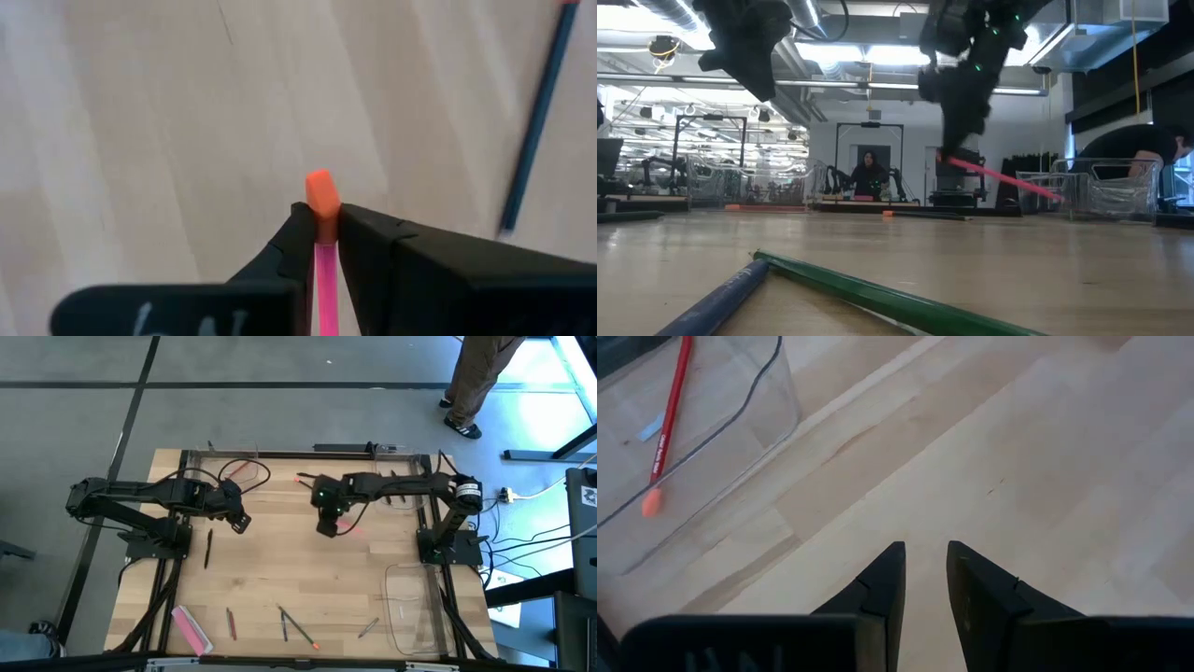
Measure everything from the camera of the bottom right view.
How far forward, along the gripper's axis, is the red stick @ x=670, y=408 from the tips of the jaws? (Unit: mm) 193
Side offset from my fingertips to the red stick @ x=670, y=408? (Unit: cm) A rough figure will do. 22 left
